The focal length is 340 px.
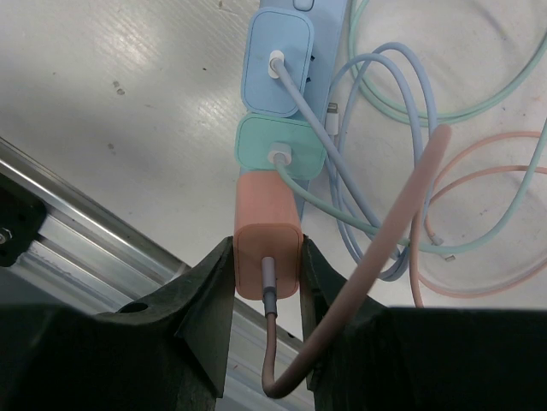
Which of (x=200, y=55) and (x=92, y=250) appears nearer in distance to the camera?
(x=200, y=55)

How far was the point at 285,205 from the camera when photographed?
0.135 m

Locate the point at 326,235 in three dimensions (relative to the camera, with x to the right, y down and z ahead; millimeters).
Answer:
(35, 24, 251)

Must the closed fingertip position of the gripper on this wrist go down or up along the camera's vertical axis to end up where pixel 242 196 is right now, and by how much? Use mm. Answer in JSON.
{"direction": "up", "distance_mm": 22}

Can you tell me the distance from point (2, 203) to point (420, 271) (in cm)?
31.6

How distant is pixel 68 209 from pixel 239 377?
0.239 m

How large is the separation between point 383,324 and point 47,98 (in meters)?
0.261

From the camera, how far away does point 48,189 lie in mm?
245

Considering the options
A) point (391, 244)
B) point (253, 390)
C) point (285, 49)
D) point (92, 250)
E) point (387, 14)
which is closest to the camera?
point (391, 244)

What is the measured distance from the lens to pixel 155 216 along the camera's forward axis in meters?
0.251

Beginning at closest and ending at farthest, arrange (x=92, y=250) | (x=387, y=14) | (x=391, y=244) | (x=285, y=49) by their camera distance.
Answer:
(x=391, y=244)
(x=285, y=49)
(x=387, y=14)
(x=92, y=250)

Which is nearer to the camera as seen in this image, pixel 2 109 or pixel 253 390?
pixel 253 390

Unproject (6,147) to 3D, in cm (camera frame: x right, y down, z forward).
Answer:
(-19.3, -3.9, 23.4)

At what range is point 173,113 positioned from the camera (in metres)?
0.220

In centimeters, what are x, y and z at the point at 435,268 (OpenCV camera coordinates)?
(12.1, 5.0, 26.0)

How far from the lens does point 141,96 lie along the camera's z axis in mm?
216

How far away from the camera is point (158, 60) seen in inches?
8.15

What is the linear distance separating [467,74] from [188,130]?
0.179 m

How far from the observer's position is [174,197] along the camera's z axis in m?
0.244

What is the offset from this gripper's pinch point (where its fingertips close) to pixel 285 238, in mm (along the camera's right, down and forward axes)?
(7, -5, -21)

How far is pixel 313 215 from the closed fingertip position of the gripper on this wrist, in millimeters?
100

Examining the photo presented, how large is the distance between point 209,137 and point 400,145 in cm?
12.7

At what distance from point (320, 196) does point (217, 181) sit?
0.073 m

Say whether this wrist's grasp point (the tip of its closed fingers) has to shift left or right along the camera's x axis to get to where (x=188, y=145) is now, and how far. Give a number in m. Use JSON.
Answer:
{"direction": "left", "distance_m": 0.057}

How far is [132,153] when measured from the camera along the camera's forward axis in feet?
0.762

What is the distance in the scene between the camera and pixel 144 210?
9.83 inches

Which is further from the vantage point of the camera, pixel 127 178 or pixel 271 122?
pixel 127 178
